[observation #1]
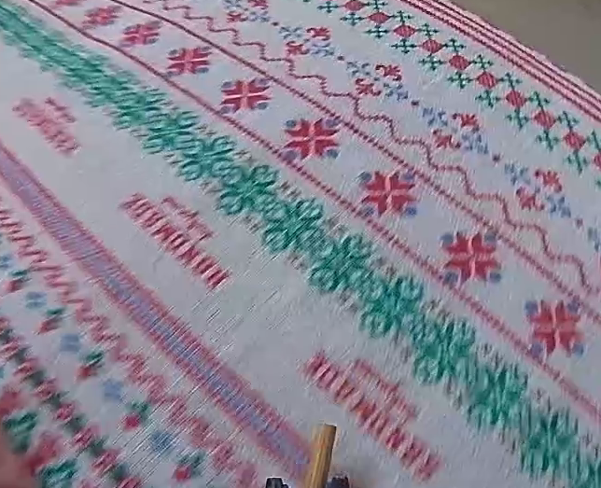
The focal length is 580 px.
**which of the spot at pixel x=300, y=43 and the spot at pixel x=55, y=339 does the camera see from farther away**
spot at pixel x=300, y=43

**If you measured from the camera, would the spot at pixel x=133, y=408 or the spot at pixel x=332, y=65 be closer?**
spot at pixel x=133, y=408

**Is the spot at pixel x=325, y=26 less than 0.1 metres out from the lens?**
Nope

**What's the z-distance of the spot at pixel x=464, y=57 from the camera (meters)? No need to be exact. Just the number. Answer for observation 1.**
0.18

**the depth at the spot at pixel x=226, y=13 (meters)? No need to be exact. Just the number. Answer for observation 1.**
0.20

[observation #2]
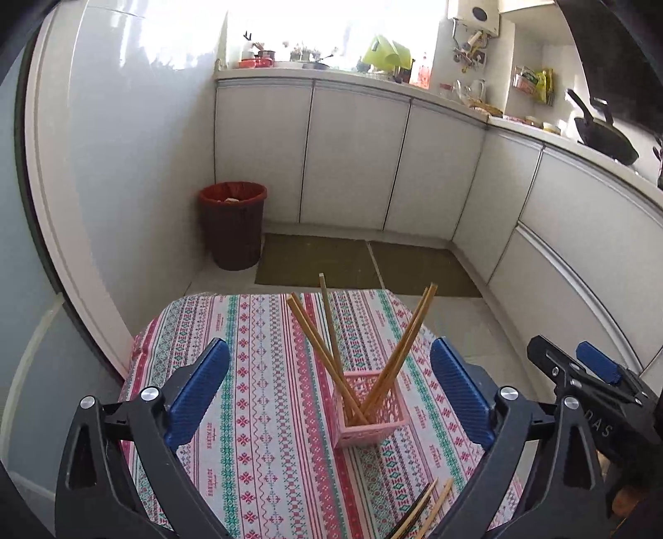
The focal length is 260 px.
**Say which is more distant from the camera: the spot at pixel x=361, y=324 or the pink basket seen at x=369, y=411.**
spot at pixel x=361, y=324

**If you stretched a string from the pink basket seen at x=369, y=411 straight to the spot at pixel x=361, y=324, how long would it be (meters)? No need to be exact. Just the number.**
0.21

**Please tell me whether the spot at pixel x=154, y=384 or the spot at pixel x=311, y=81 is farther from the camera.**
spot at pixel x=311, y=81

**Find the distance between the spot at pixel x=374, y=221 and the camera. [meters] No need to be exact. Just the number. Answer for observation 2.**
1.21

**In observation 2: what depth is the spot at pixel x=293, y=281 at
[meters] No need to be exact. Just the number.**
0.98

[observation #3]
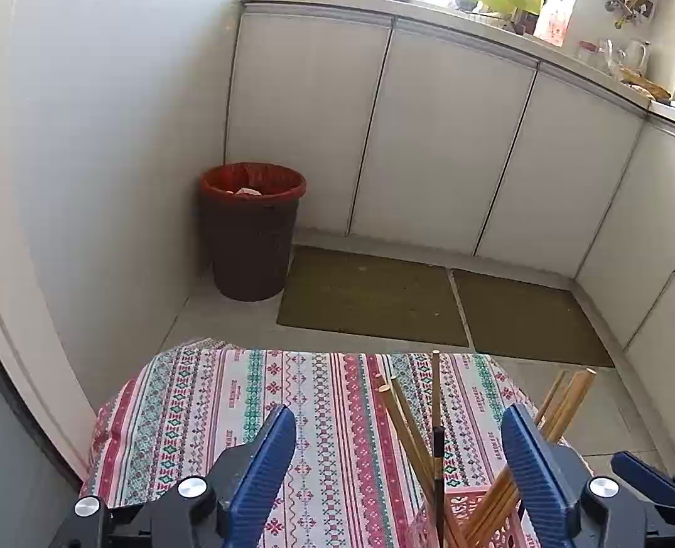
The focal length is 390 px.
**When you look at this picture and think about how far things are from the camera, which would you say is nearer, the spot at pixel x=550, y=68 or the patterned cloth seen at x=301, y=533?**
patterned cloth seen at x=301, y=533

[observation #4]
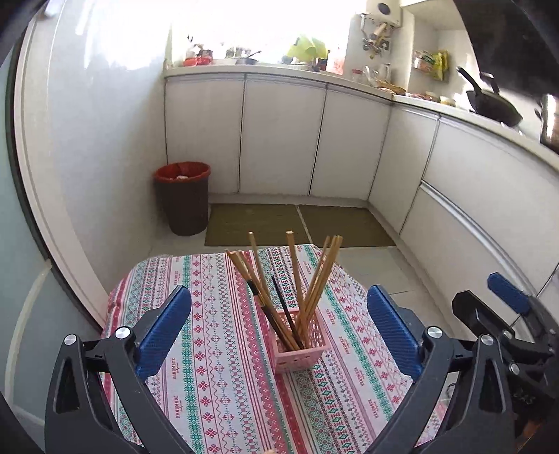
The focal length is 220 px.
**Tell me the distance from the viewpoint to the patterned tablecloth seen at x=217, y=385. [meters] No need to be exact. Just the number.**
0.28

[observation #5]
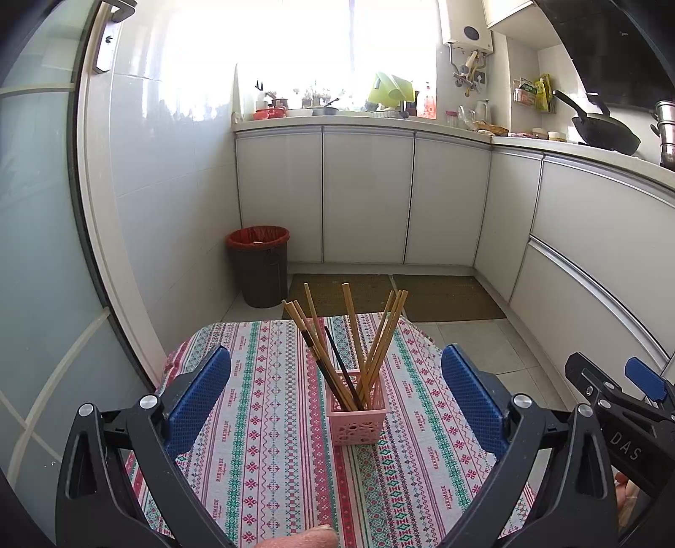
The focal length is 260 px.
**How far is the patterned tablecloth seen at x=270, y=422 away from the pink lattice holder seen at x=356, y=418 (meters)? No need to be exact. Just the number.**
0.17

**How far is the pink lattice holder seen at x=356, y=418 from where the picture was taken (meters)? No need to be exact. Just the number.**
0.28

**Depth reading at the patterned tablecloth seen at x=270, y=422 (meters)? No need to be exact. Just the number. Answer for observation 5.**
0.36

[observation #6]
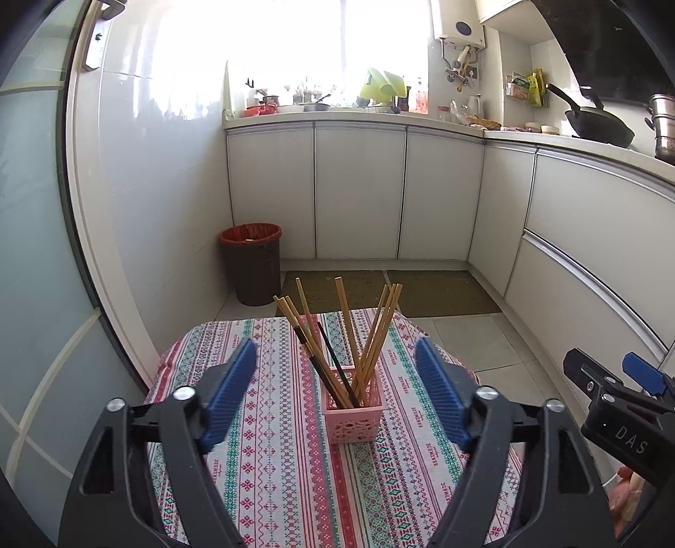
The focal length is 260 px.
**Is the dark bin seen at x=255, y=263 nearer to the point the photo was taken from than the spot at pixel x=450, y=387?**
Nope

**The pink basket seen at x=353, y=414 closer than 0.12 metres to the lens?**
Nope

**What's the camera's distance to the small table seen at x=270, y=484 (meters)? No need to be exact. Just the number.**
0.26

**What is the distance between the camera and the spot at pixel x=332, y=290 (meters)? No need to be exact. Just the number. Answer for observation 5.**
1.22

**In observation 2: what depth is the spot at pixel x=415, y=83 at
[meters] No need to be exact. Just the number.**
1.23

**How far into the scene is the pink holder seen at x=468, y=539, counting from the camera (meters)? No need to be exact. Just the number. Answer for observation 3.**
0.25

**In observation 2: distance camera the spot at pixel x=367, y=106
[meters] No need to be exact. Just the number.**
0.88

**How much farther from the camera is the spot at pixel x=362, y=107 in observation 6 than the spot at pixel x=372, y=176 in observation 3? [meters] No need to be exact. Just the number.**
0.33

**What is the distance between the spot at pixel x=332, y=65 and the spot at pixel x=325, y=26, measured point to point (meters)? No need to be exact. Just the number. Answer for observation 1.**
0.02

